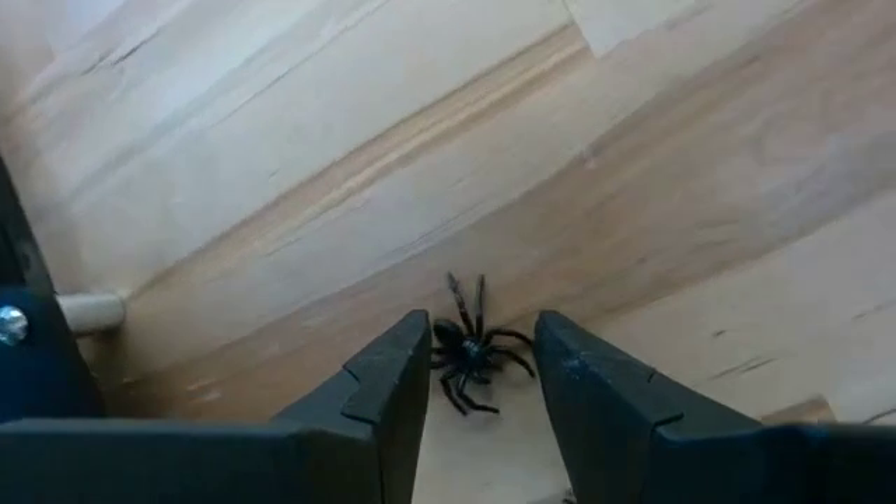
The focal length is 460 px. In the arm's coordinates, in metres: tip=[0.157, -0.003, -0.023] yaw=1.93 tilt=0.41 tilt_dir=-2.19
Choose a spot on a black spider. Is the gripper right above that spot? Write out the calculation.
Black spider: at (473, 356)
Where the gripper would land: (492, 334)
Gap right in the image ~ -0.004 m
Gap up in the image ~ -0.004 m
Image right, in the arm's axes = (cos(yaw), sin(yaw)) = (cos(1.93), sin(1.93)) = (-0.352, 0.936)
Image up, in the arm's axes = (-sin(yaw), cos(yaw)) = (-0.936, -0.352)
Move = gap right * image right + gap up * image up = -0.004 * (-0.352, 0.936) + (-0.004) * (-0.936, -0.352) = (0.005, -0.002) m
New position = tip + move = (0.157, -0.003) + (0.005, -0.002) = (0.162, -0.005) m
Length of the move = sqrt(0.005**2 + (-0.002)**2) = 0.005 m
Lined up (within 0.02 m)? 0.005 < 0.02, so yes
